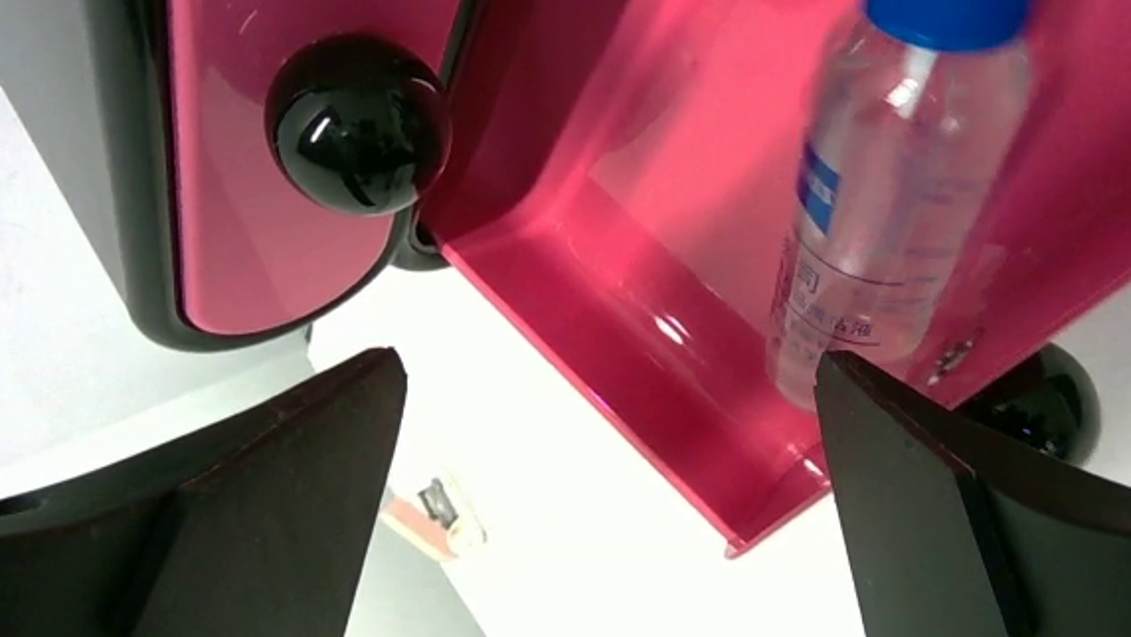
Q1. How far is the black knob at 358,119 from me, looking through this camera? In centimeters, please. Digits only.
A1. 12.3

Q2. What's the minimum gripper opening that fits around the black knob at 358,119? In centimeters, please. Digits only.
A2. 2.8

